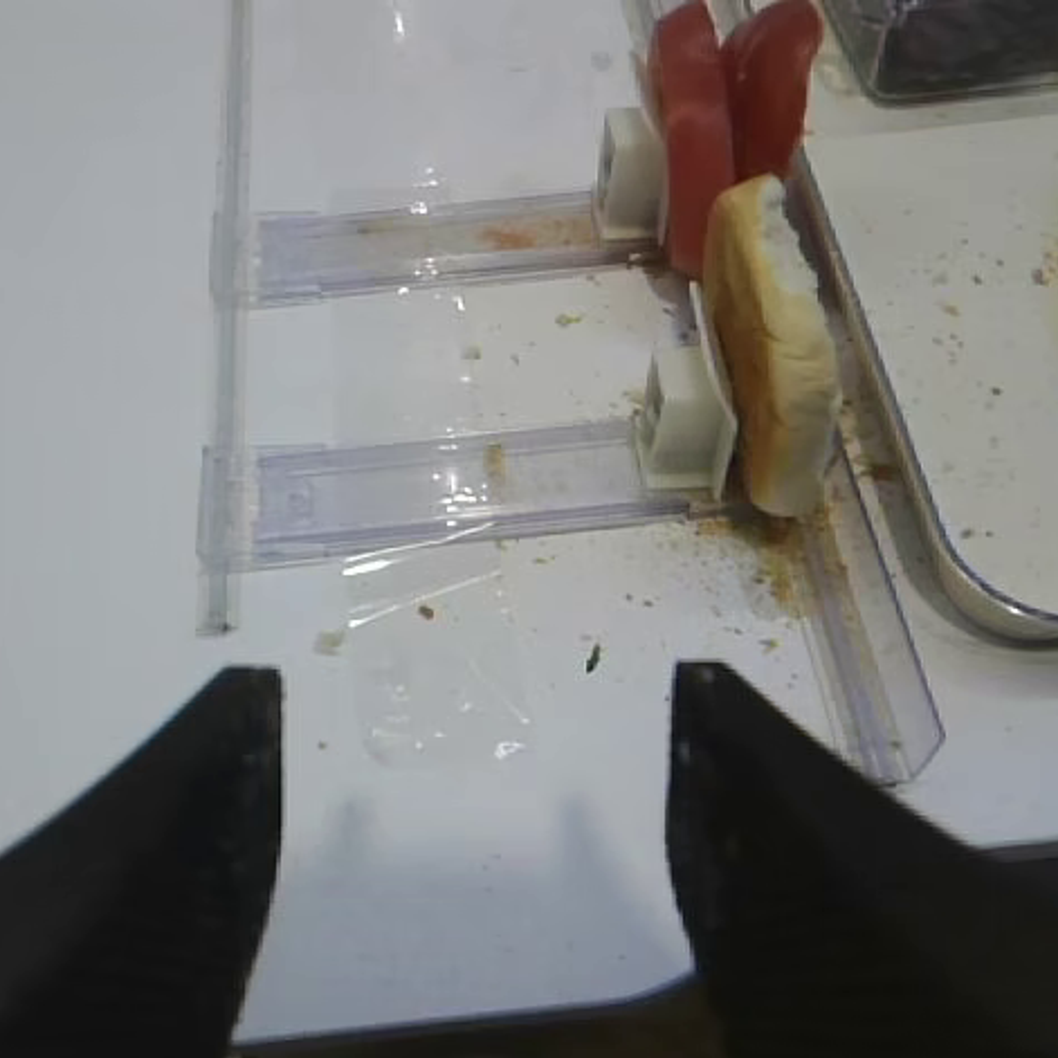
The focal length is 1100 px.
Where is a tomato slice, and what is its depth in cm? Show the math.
Pixel: (686, 66)
Edge pixels: (665, 141), (732, 135)
Span in the image = √((732 - 665)² + (141 - 135)²) = 67 px
True span ≈ 1.9 cm
Depth = focal length × true span / span in the image = 1100 × 1.9 / 67 = 31.2 cm
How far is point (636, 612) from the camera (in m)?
0.305
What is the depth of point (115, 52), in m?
0.455
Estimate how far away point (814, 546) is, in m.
0.314
